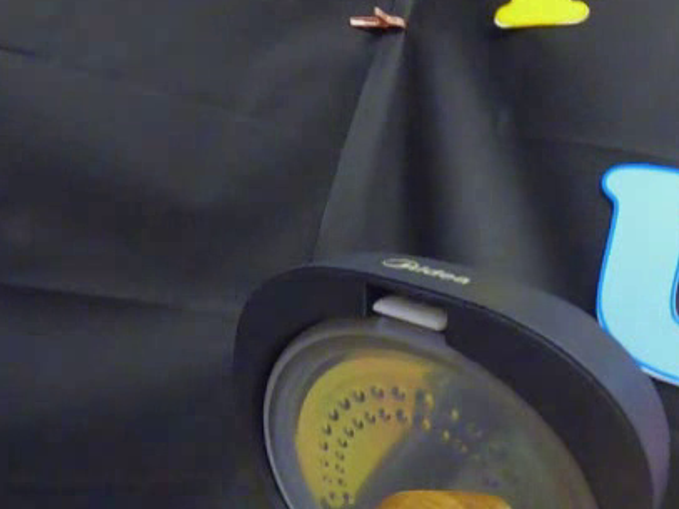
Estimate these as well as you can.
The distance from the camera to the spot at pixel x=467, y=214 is 82.3 cm.
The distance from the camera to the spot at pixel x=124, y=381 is 96.9 cm.
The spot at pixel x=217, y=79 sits 97.5 cm from the camera.
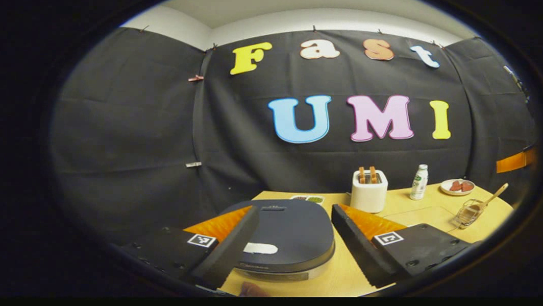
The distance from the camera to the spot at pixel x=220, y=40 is 104.7 cm.
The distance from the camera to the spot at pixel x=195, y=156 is 102.3 cm.
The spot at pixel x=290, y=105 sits 84.7 cm from the camera.
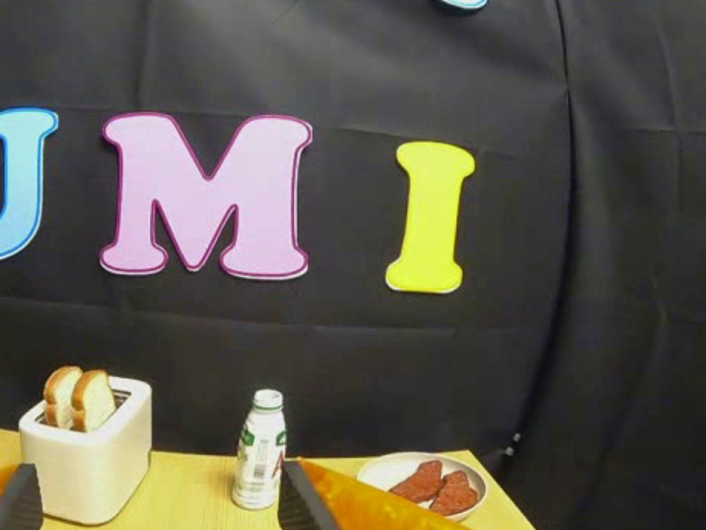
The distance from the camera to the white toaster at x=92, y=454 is 47.2 cm.
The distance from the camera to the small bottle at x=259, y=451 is 60.6 cm.
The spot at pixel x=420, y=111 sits 94.3 cm from the camera.
